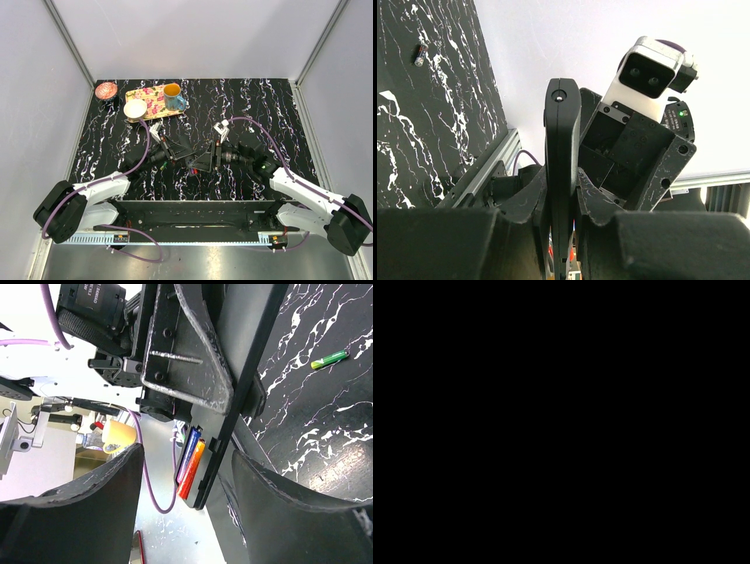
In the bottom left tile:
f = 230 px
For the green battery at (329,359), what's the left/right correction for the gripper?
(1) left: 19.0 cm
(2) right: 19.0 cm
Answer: 2
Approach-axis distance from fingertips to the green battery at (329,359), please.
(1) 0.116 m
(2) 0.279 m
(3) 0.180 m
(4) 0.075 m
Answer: 3
